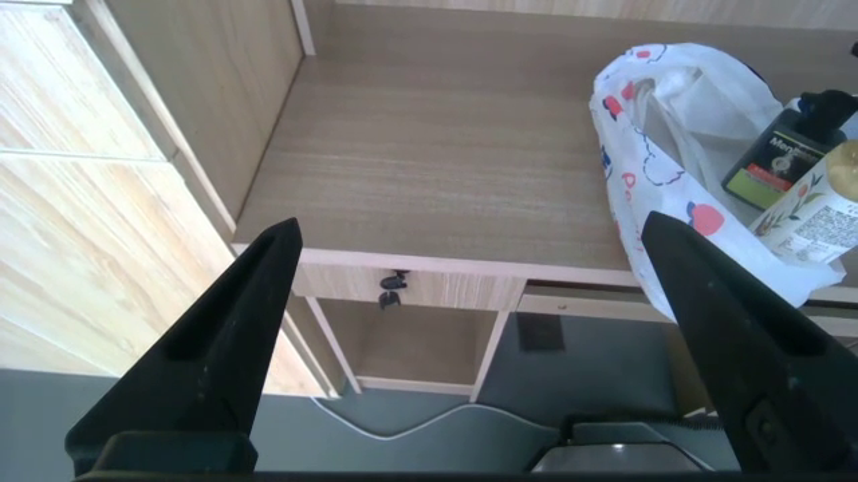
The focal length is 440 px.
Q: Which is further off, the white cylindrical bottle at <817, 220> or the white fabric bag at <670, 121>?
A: The farther one is the white fabric bag.
